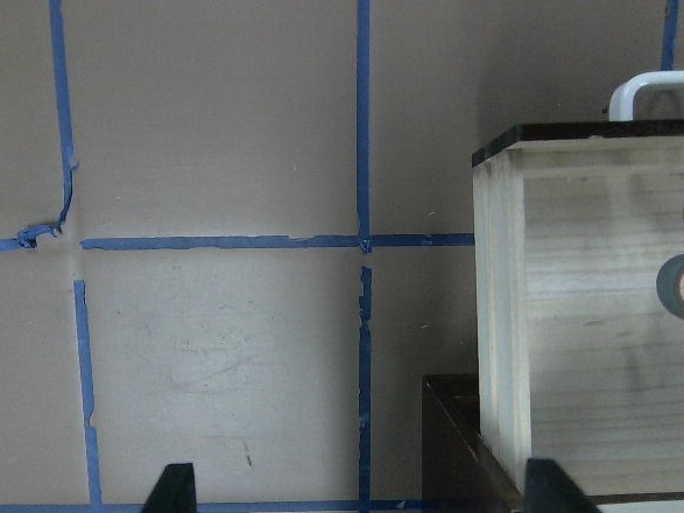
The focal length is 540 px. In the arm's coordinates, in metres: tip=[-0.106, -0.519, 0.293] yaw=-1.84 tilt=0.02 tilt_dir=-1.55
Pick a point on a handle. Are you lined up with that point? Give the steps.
Handle: pixel (664, 82)
Going straight down, the gripper lands at: (326, 311)
Error right in the image ≈ 0.192 m
Error up in the image ≈ 0.149 m
Image right, in the arm's axes = (cos(yaw), sin(yaw)) = (cos(-1.84), sin(-1.84)) = (-0.266, -0.964)
Image up, in the arm's axes = (-sin(yaw), cos(yaw)) = (0.964, -0.266)
Move = error right * image right + error up * image up = 0.192 * (-0.266, -0.964) + 0.149 * (0.964, -0.266) = (0.093, -0.225) m
New position = tip + move = (-0.106, -0.519) + (0.093, -0.225) = (-0.013, -0.744) m
Length of the move = sqrt(0.093^2 + (-0.225)^2) = 0.243 m
Lined up (within 0.02 m)? 0.243 >= 0.02, so no
